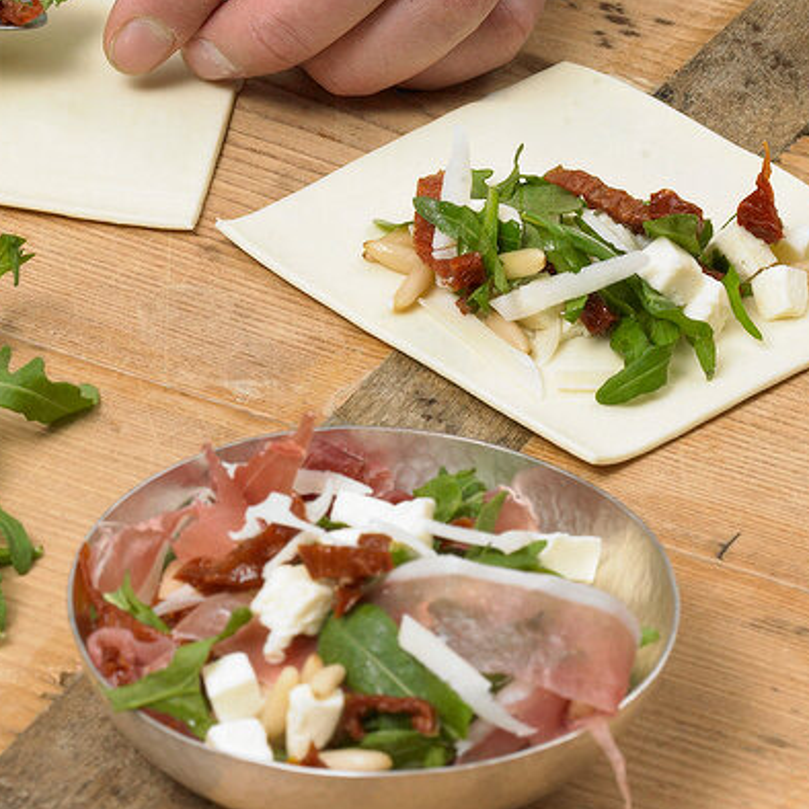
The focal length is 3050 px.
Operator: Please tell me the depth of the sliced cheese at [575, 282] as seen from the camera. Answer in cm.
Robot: 58.5
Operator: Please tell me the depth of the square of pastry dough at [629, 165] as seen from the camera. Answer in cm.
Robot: 64.2
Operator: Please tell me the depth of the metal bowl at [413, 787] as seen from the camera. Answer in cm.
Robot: 47.9
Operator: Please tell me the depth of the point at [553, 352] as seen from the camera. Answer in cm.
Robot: 59.2
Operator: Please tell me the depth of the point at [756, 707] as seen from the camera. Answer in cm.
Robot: 53.0
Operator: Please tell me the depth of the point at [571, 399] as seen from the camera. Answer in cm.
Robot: 58.6
